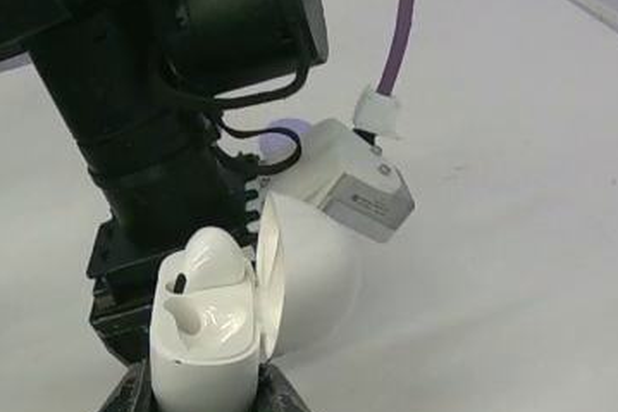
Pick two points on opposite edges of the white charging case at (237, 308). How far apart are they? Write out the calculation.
True size ~ 4.6 cm
Endpoints: (156, 400), (321, 214)
Apparent size = sqrt((321 - 156)**2 + (400 - 214)**2) = 249 px
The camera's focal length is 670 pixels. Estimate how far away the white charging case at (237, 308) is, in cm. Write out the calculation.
Distance from the camera = focal length * true size / apparent size = 670 * 4.6 / 249 = 12.4 cm
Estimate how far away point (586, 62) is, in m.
0.608
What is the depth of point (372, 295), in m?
0.462
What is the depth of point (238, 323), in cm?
12.4
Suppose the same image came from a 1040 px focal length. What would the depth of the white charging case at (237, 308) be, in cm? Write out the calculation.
Distance from the camera = focal length * true size / apparent size = 1040 * 4.6 / 249 = 19.2 cm
